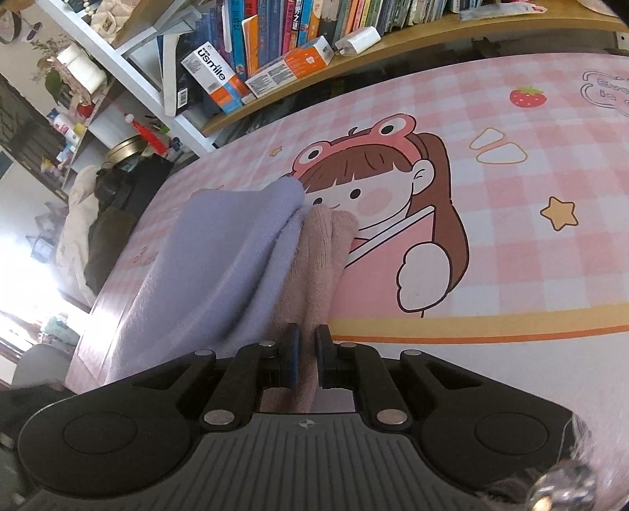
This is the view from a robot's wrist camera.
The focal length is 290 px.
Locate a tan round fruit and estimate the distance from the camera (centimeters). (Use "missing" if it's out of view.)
missing
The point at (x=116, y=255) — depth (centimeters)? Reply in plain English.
From the viewpoint of this photo, the point at (x=116, y=255) is 55.9 cm away.
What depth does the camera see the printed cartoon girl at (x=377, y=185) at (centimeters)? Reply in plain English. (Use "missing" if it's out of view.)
From where the picture was taken, the printed cartoon girl at (x=377, y=185) is about 21.9 cm away.
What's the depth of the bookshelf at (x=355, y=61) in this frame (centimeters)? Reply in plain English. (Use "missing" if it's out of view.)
The bookshelf at (x=355, y=61) has a depth from the camera of 32.5 cm.
